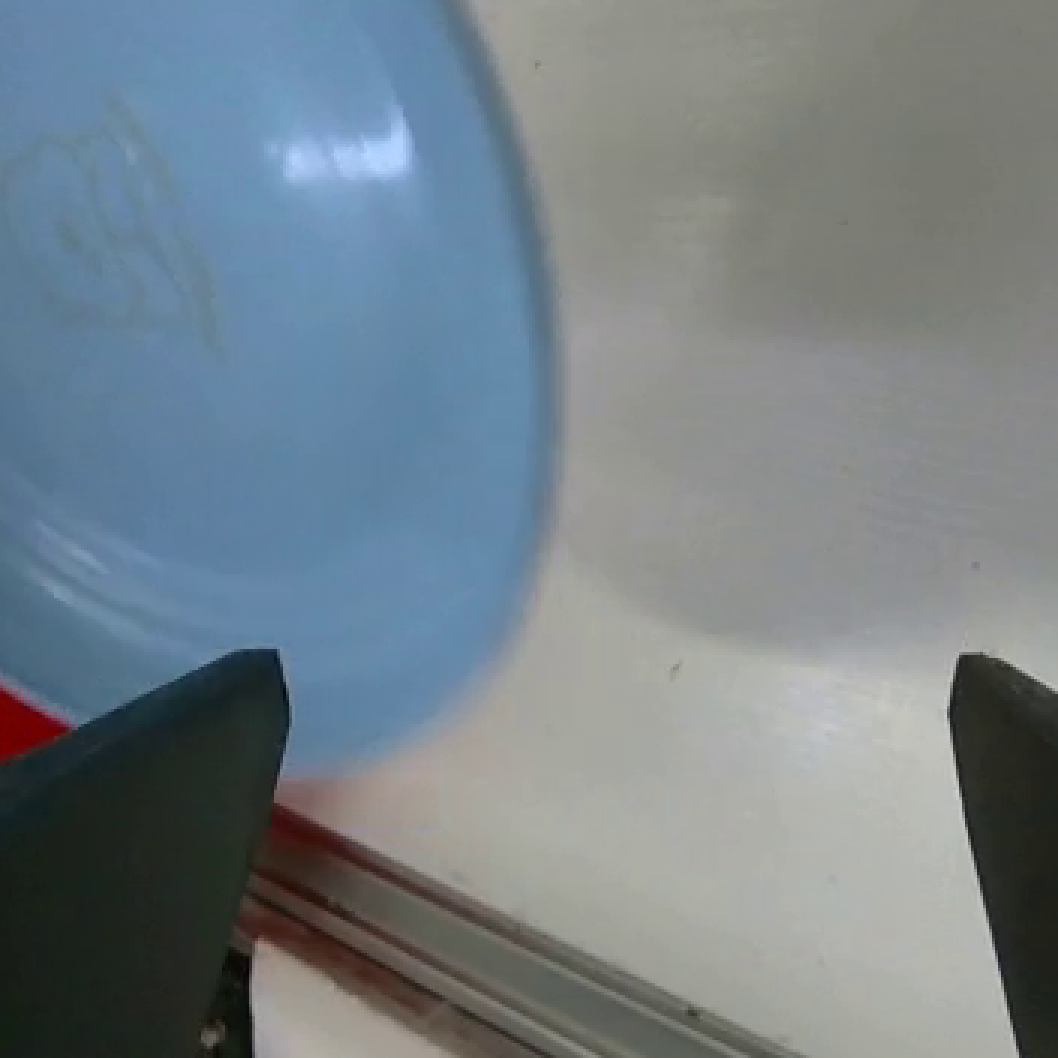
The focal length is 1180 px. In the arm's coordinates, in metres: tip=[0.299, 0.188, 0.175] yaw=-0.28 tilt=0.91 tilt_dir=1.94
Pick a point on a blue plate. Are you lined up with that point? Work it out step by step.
Blue plate: at (145, 365)
Going straight down, the gripper lands at: (1056, 510)
Error right in the image ~ -0.102 m
Error up in the image ~ 0.036 m
Image right, in the arm's axes = (cos(yaw), sin(yaw)) = (cos(-0.28), sin(-0.28)) = (0.961, -0.276)
Image up, in the arm's axes = (-sin(yaw), cos(yaw)) = (0.276, 0.961)
Move = error right * image right + error up * image up = -0.102 * (0.961, -0.276) + 0.036 * (0.276, 0.961) = (-0.088, 0.063) m
Goal = tip + move = (0.299, 0.188) + (-0.088, 0.063) = (0.211, 0.251) m
Length of the move = sqrt((-0.088)**2 + 0.063**2) = 0.108 m
Lined up (within 0.02 m)? 0.108 >= 0.02, so no
